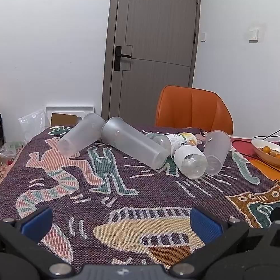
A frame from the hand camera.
Does the tall cup seen at <134, 147> fit in 100 millimetres of space side to side? (yes/no) -> yes
Of the tall cup seen at <134, 147> and the patterned cloth seen at <96, 195>, which lies nearer to the camera? -> the patterned cloth
